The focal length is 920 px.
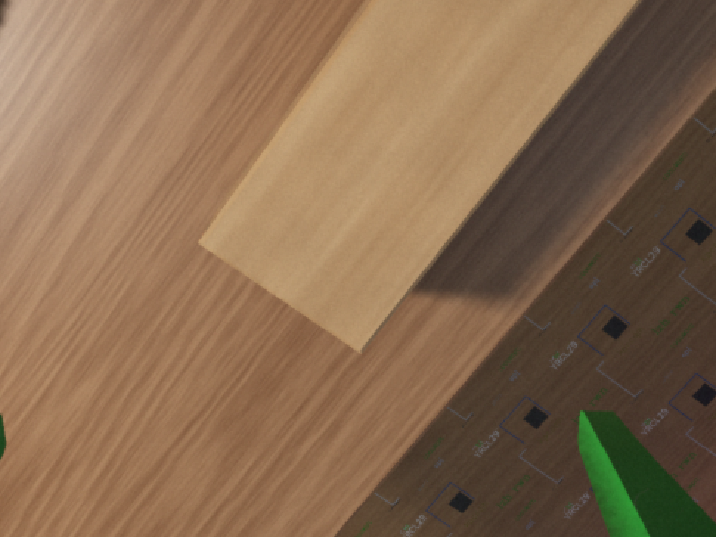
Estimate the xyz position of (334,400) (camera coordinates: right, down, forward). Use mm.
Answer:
(-9, 50, 351)

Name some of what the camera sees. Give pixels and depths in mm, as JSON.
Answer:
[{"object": "block", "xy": [418, 111], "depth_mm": 254}]

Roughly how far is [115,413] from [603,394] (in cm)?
111.3

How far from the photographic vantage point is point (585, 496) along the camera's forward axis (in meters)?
1.411

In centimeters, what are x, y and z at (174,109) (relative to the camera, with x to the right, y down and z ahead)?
(-6.3, -5.5, 31.7)

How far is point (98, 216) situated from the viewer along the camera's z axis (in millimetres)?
329

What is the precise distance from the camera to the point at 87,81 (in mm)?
314

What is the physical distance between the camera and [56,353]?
0.345 metres

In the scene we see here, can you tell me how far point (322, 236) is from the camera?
0.264 meters

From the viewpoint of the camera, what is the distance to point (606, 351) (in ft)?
4.389

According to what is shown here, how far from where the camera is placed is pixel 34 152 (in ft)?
1.055

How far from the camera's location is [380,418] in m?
0.354

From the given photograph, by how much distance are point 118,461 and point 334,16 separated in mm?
188

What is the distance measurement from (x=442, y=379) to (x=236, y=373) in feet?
0.255
